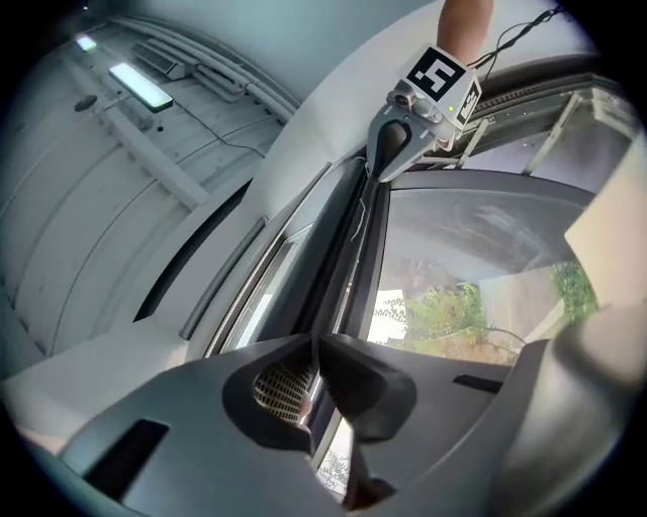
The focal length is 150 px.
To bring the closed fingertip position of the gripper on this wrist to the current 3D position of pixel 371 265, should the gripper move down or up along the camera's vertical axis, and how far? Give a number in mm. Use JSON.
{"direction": "up", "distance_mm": 45}

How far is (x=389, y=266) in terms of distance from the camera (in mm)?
255

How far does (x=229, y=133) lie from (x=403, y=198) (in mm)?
1680

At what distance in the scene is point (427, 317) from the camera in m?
0.178

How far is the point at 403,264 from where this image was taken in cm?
24.7

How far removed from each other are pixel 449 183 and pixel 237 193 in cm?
116.4

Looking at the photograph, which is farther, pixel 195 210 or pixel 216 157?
pixel 216 157

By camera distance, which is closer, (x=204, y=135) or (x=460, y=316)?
(x=460, y=316)

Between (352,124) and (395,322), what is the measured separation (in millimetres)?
522

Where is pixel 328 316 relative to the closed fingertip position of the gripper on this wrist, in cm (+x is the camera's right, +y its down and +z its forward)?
(-0.3, 0.6, 4.3)

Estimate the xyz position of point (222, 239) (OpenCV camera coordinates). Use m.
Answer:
(-0.529, -0.103, 0.725)

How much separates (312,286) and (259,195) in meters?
0.758

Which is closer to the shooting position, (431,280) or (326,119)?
(431,280)

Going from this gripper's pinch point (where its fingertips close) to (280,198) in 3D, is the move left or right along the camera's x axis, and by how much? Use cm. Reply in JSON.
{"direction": "left", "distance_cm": 22.0}

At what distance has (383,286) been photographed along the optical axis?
0.234 m

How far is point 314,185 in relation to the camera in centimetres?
37.4

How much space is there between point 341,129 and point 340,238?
16.18 inches

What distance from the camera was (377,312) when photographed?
0.210 m

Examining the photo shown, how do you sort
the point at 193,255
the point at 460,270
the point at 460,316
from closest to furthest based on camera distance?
the point at 460,316
the point at 460,270
the point at 193,255

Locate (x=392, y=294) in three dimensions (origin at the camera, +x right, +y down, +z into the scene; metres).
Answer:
(0.107, 0.054, 0.220)

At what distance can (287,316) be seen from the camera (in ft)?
0.505

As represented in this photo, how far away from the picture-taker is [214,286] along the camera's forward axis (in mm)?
632

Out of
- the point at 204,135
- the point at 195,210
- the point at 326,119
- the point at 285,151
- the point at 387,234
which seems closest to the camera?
the point at 387,234

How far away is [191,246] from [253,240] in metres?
0.380

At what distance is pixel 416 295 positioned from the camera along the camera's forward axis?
8.06 inches

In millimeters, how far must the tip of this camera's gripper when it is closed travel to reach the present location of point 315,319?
45

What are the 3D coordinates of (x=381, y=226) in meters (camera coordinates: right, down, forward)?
(0.112, -0.063, 0.279)
